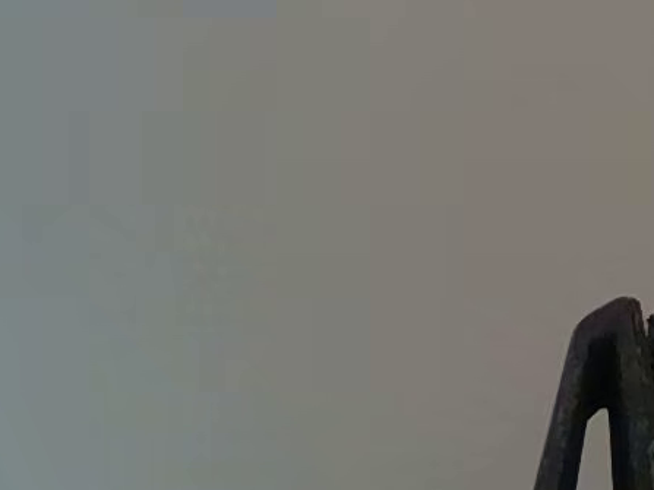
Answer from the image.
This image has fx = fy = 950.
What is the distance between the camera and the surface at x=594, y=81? Close to 485 mm.
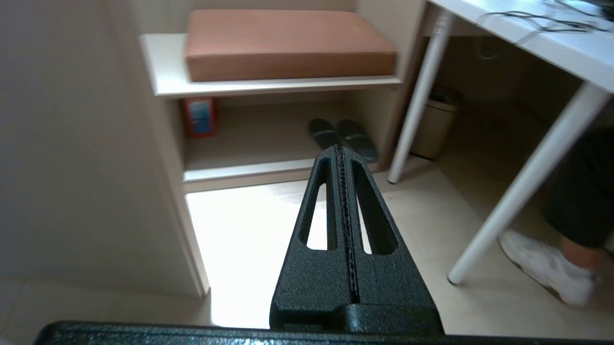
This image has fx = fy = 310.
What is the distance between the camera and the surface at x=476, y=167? Close to 1424 mm.
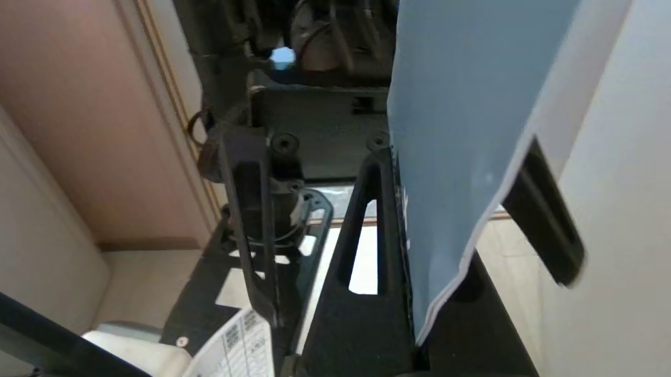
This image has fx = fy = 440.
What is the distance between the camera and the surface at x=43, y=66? Close to 909 mm.
